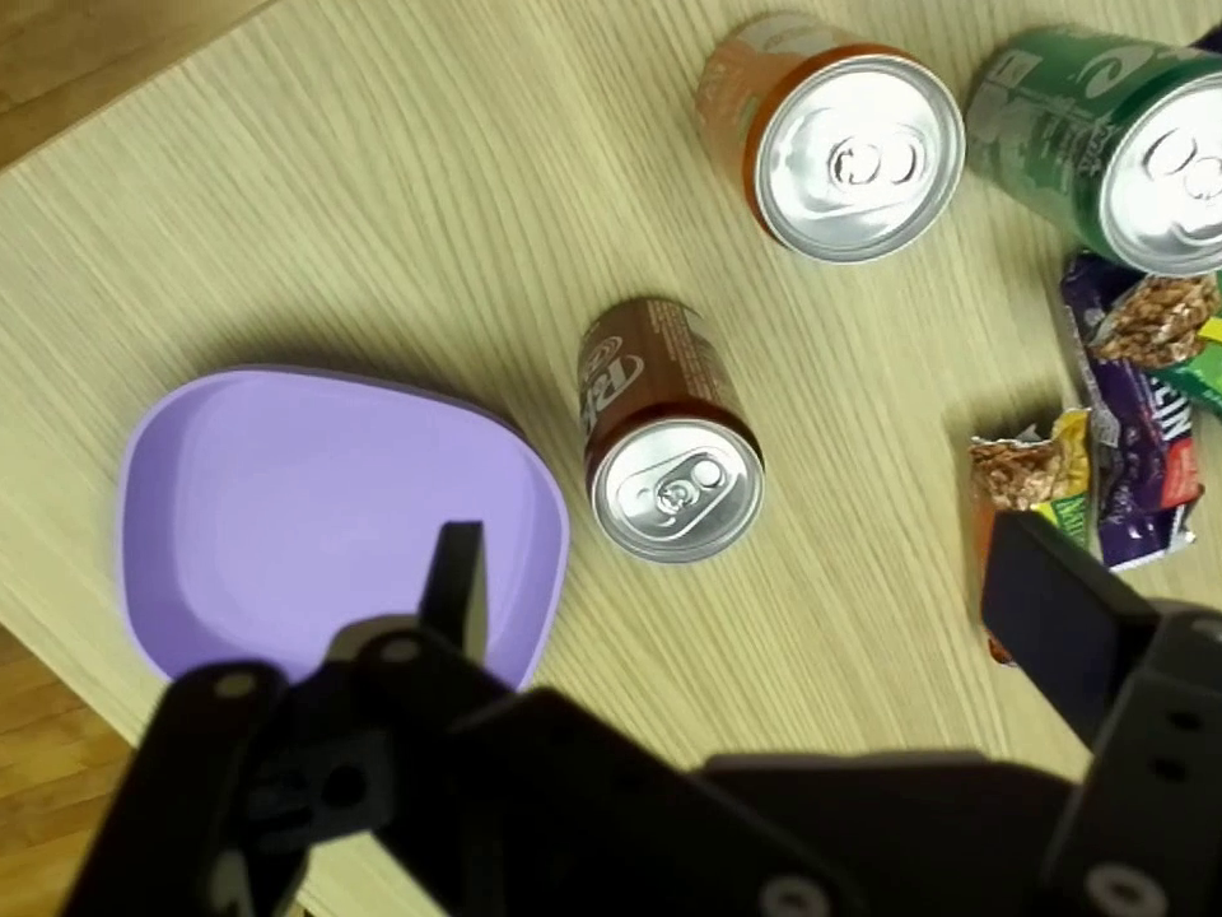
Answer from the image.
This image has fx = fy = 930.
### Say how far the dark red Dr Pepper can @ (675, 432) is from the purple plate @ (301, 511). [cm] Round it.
around 20 cm

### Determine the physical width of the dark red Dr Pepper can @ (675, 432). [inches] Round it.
around 2 in

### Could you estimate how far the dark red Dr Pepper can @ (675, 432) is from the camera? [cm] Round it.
around 28 cm

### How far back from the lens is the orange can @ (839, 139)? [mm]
around 240 mm

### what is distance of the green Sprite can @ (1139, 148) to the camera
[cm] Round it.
around 24 cm

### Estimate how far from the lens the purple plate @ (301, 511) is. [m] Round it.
around 0.41 m

